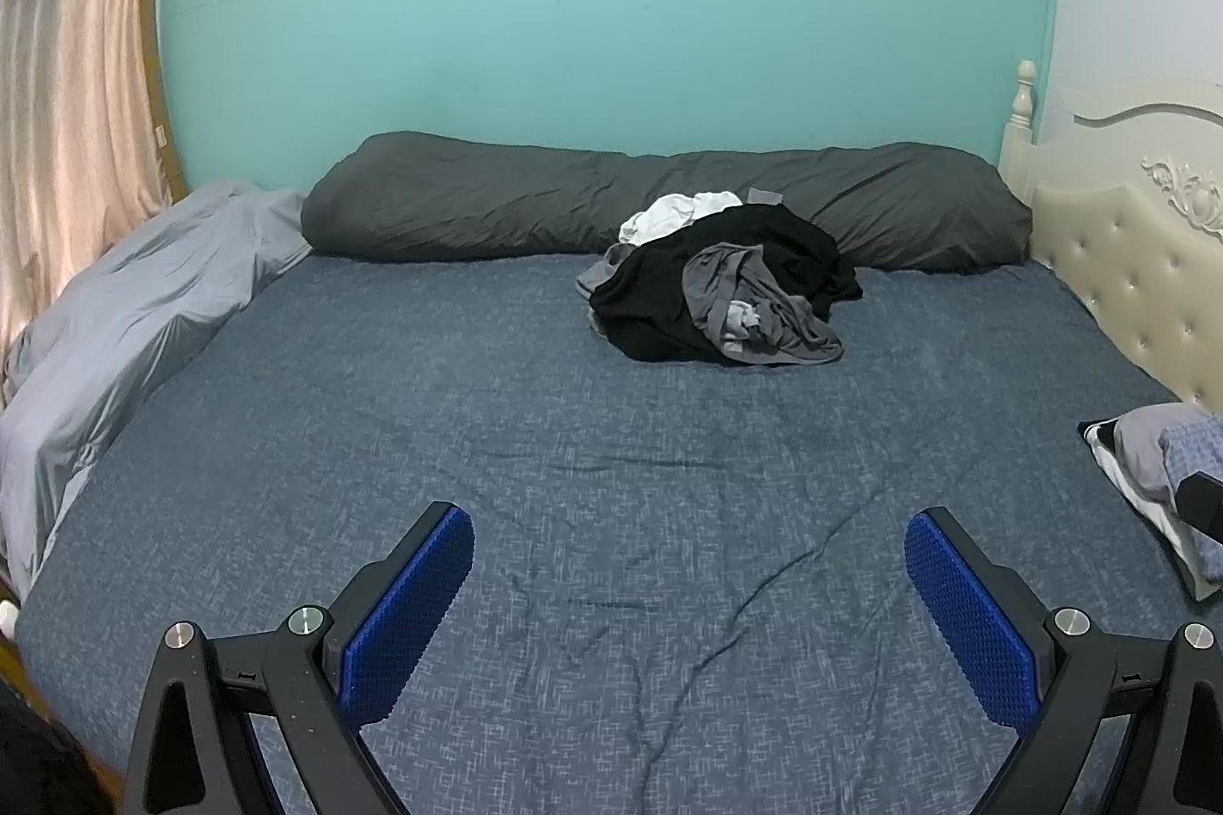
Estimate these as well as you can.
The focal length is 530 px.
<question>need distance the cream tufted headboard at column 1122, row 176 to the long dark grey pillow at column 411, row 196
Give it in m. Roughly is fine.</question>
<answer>about 1.61 m</answer>
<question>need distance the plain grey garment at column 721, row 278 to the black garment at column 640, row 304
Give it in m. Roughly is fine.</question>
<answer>about 0.14 m</answer>
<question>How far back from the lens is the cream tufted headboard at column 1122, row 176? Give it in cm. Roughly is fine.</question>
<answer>about 87 cm</answer>
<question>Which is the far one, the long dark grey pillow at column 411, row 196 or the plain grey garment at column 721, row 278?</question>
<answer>the long dark grey pillow</answer>
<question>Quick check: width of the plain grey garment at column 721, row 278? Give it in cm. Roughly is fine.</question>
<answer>about 15 cm</answer>
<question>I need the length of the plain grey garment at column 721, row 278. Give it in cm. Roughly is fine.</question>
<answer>about 25 cm</answer>
